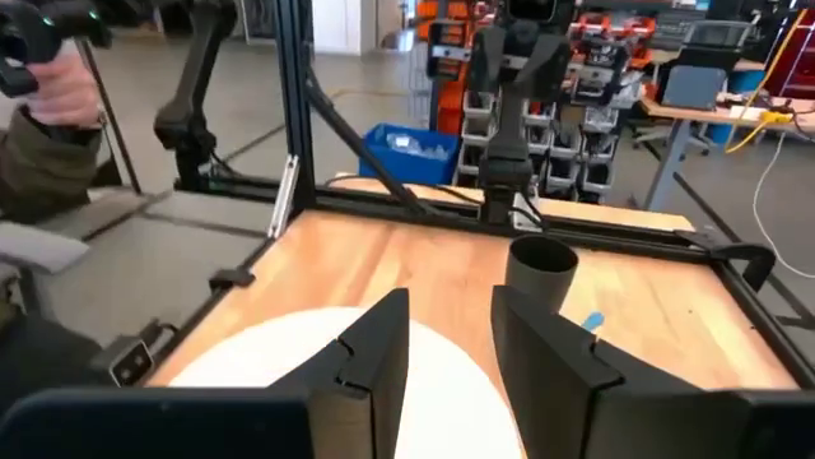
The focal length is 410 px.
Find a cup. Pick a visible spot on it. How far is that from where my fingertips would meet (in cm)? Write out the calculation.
Where the fingertips would meet: pixel (448, 301), depth ≈ 10.9 cm
Cup: pixel (548, 274), depth ≈ 42.5 cm
Forward = object depth − fingertip depth = 42.5 − 10.9 = 31.6 cm
Right of the fingertips ≈ 13.4 cm
Down from the fingertips ≈ 2.7 cm
Straight-line distance = √(forward² + right² + down²) = √(31.6² + 13.4² + 2.7²) = 34.4 cm
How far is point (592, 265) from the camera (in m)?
0.665
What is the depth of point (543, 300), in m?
0.446
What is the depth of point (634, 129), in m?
3.703
